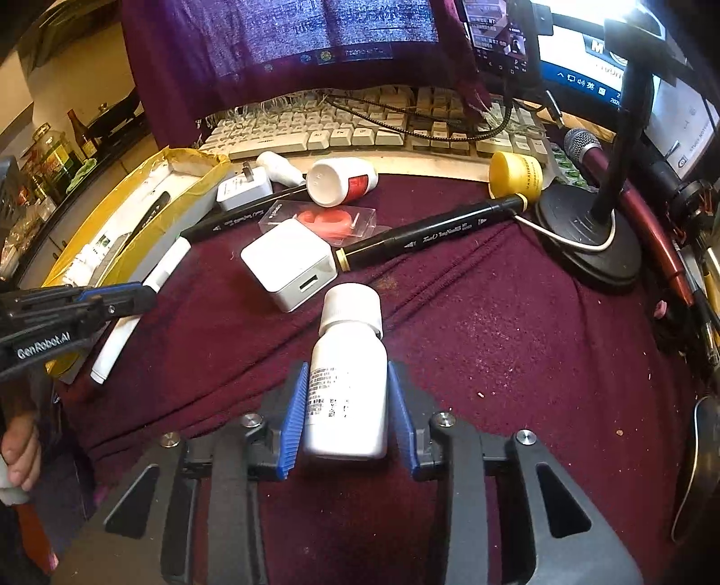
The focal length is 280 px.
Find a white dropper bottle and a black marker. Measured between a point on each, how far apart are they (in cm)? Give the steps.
White dropper bottle: pixel (346, 419), depth ≈ 9.2 cm
Black marker: pixel (421, 234), depth ≈ 17.1 cm
Offset in the image plane ≈ 9.6 cm
Depth offset = 17.1 - 9.2 = 7.9 cm
Straight-line distance = sqrt(offset in the image plane^2 + depth offset^2) = sqrt(9.6^2 + 7.9^2) = 12.4 cm
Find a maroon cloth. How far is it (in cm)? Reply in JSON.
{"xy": [481, 313], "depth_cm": 14.5}
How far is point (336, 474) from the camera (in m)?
0.112
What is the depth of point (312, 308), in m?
0.167
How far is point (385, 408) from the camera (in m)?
0.100
